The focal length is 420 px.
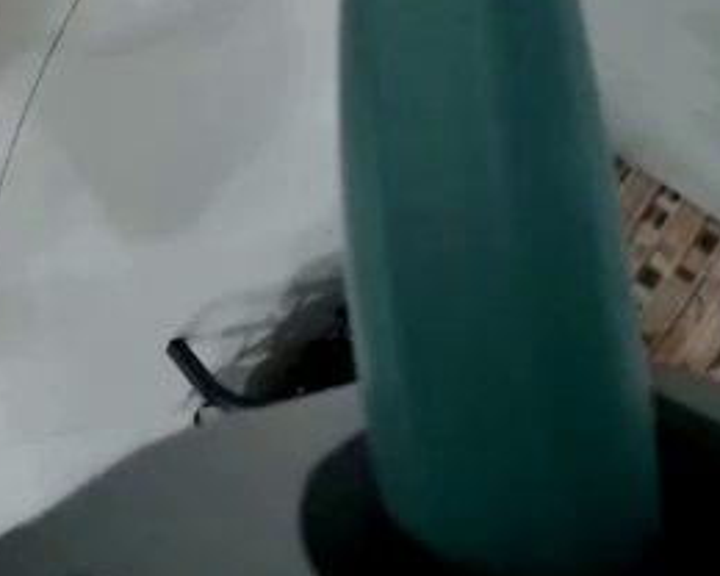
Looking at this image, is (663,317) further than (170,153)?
Yes

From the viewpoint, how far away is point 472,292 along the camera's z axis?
62 mm

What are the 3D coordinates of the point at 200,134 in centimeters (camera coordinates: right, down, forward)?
(-18.4, -15.8, 46.7)

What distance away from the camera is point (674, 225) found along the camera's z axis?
0.683 metres

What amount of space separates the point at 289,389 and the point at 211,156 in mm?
749

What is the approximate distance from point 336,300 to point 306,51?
61.6cm

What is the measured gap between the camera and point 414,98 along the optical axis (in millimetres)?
64

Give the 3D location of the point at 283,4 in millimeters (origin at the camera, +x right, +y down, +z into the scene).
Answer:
(-100, -281, 391)

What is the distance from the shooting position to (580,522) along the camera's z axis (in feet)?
0.203

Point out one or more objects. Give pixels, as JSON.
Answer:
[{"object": "teal handle", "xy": [477, 65]}]

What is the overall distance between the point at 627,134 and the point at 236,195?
0.579m

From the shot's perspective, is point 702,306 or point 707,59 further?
point 702,306

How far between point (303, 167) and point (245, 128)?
0.127 meters

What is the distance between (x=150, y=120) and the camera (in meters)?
0.417

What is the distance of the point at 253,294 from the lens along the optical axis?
0.771 metres

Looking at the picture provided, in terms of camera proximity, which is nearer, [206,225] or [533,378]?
[533,378]

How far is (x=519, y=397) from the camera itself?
0.060 metres

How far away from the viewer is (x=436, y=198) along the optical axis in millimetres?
63
